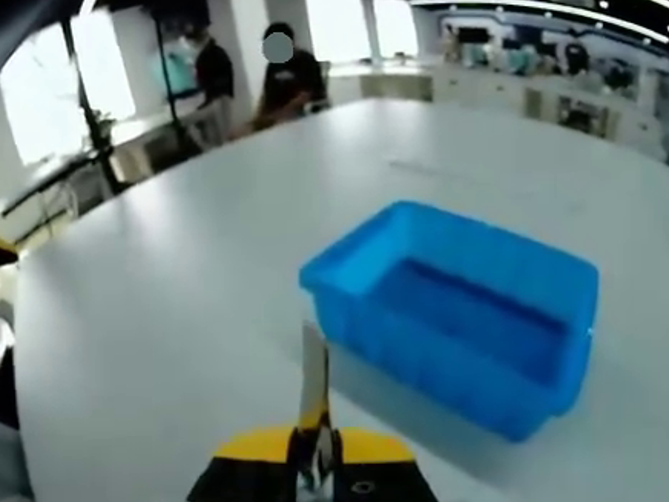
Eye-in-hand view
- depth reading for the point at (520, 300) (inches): 8.4
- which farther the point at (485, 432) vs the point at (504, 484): point at (485, 432)
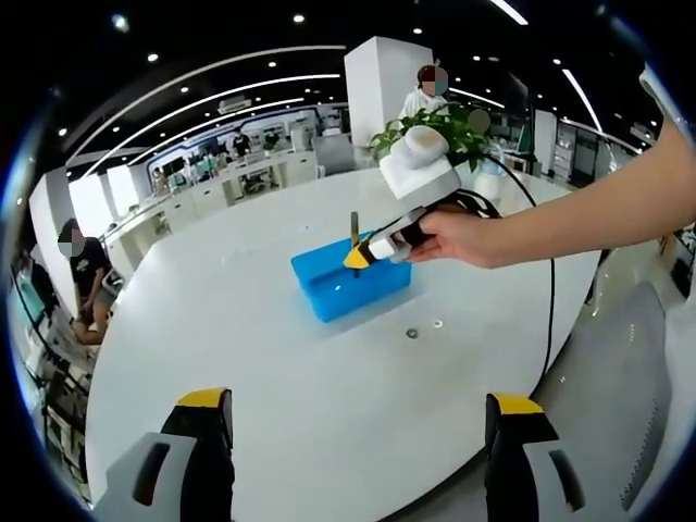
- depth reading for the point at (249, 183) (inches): 151.6
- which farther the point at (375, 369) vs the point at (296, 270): point at (296, 270)
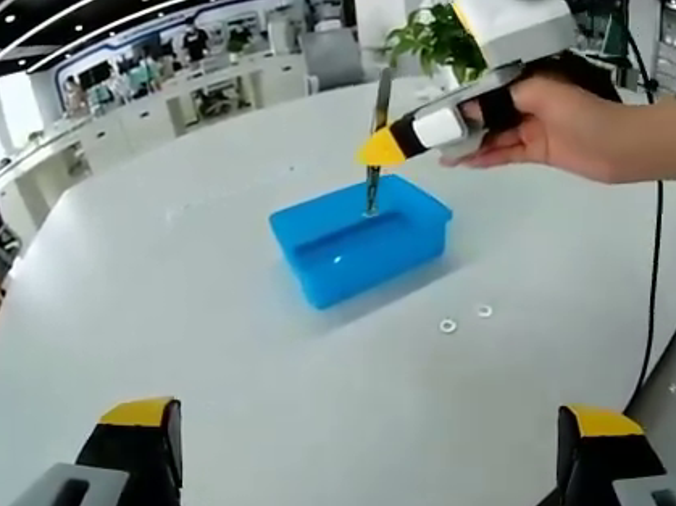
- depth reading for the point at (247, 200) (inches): 20.9
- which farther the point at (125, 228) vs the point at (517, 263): point at (125, 228)
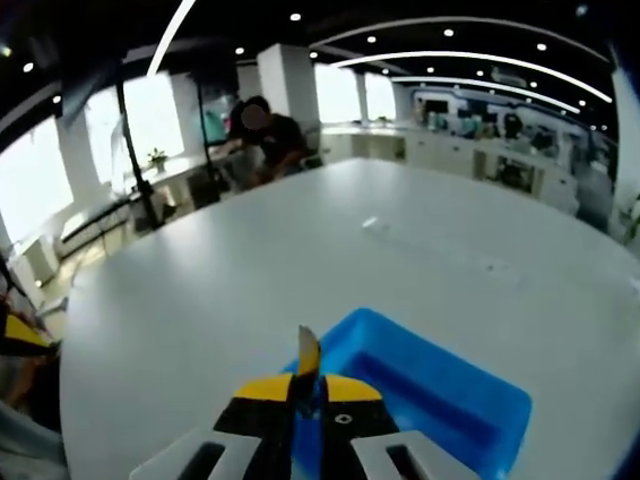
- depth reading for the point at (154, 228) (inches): 27.8
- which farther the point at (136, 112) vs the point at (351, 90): point at (351, 90)
